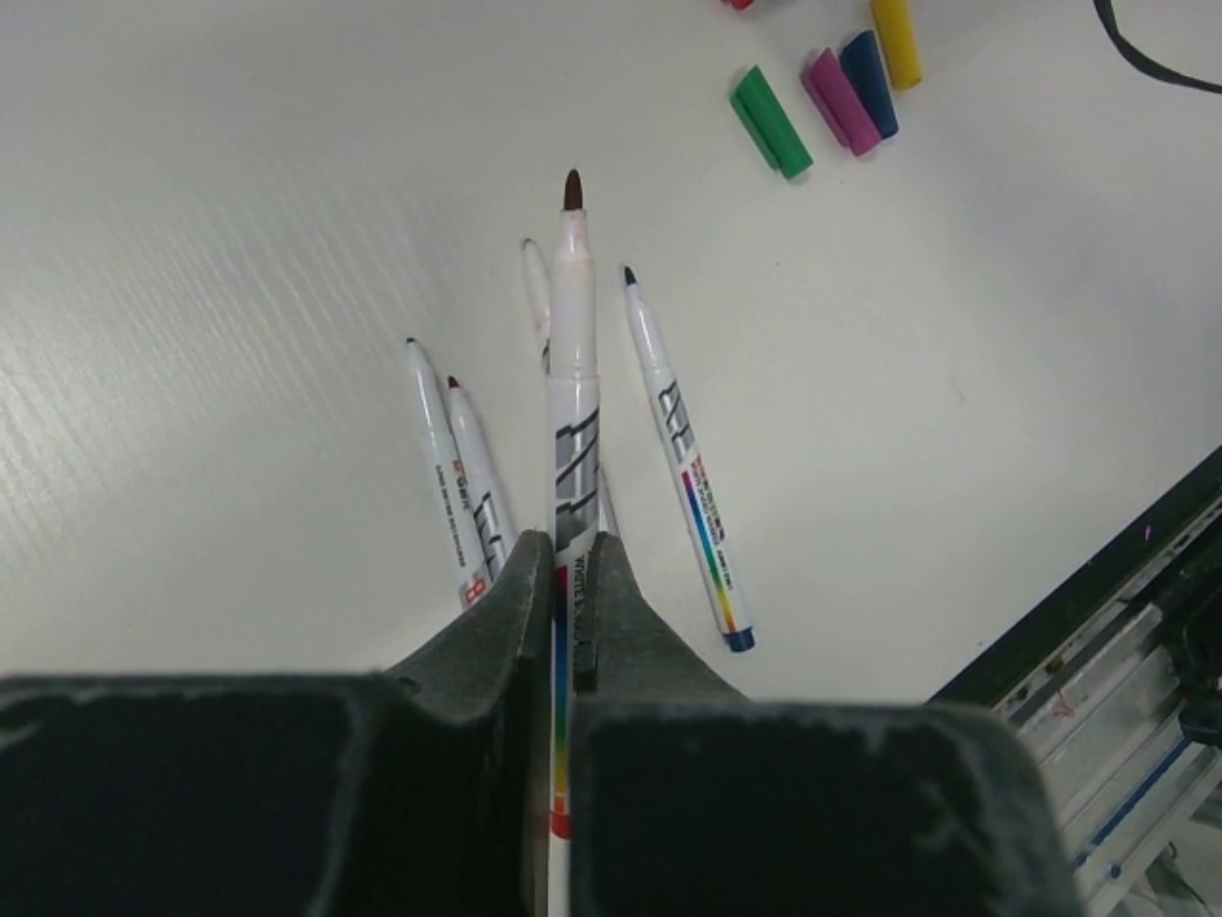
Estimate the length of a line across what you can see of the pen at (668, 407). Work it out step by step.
Real size: about 13.4 cm
Endpoints: (625, 268), (743, 649)
Size in pixels = sqrt((743 - 625)^2 + (649 - 268)^2) = 399 px
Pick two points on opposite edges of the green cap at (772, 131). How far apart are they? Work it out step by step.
Real size: about 3.9 cm
Endpoints: (742, 81), (798, 174)
Size in pixels = sqrt((798 - 742)^2 + (174 - 81)^2) = 109 px
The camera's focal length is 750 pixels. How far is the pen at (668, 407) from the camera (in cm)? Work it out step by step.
Depth = focal length * real size / size in pixels = 750 * 13.4 / 399 = 25.2 cm
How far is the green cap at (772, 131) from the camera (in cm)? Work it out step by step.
Depth = focal length * real size / size in pixels = 750 * 3.9 / 109 = 26.8 cm
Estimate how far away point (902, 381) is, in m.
0.296
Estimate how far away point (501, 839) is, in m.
0.062
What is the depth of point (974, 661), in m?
0.297
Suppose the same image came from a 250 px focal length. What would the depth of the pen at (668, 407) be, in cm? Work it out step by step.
Depth = focal length * real size / size in pixels = 250 * 13.4 / 399 = 8.4 cm
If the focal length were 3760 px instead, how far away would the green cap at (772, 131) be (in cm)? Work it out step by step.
Depth = focal length * real size / size in pixels = 3760 * 3.9 / 109 = 134.5 cm
